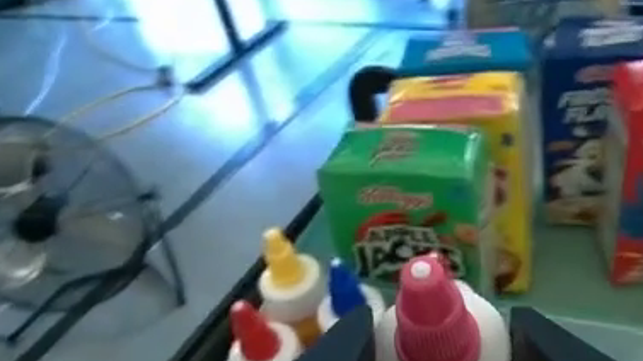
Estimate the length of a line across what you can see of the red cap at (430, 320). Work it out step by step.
Physical size ≈ 1.3 cm
Opposite edges: (398, 320), (473, 320)
Apparent size = 473 - 398 = 75 px
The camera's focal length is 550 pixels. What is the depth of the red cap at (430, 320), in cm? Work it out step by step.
Distance = focal length * physical size / apparent size = 550 * 1.3 / 75 = 9.5 cm
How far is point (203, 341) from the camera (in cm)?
32.8
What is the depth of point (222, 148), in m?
2.204
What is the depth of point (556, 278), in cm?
33.8
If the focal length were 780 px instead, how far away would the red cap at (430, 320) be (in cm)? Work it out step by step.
Distance = focal length * physical size / apparent size = 780 * 1.3 / 75 = 13.5 cm
